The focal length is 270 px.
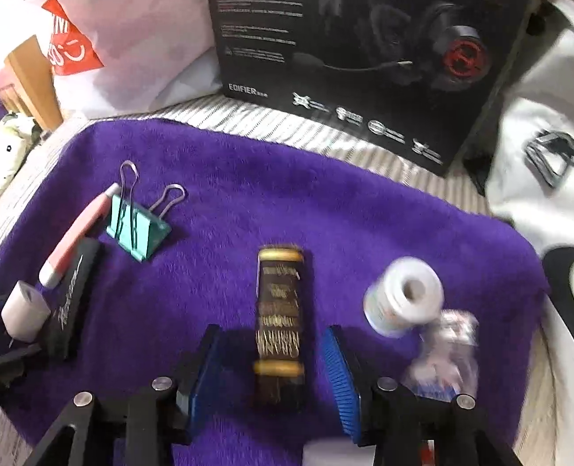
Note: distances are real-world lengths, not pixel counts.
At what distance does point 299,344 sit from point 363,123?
16.4 cm

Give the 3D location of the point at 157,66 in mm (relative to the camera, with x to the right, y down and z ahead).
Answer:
(-108, -147, 183)

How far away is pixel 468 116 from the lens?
139 millimetres

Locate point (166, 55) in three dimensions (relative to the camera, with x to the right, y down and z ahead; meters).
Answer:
(-0.098, -0.154, 0.179)

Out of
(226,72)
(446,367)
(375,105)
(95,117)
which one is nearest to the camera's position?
(446,367)

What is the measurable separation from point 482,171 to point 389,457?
0.230 meters

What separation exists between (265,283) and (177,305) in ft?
0.162

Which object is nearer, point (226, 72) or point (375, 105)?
point (375, 105)

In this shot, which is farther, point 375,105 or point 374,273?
point 375,105

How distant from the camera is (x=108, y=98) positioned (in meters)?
0.191

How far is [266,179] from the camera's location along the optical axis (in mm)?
154

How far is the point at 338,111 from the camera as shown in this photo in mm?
195

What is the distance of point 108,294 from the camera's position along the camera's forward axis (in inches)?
5.19

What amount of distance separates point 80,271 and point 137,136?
0.328 feet

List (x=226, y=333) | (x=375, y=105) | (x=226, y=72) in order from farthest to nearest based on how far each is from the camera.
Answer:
(x=226, y=72) → (x=375, y=105) → (x=226, y=333)

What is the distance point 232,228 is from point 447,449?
0.145 meters

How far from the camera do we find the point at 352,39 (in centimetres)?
14.0

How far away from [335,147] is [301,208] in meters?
0.075

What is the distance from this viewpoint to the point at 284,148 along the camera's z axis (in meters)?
0.144

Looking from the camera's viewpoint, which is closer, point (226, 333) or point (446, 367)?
point (446, 367)

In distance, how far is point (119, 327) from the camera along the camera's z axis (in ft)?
0.403

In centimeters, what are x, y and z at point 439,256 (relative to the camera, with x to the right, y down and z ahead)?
(8.6, 1.1, 13.6)

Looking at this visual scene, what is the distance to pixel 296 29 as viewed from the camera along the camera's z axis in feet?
0.492
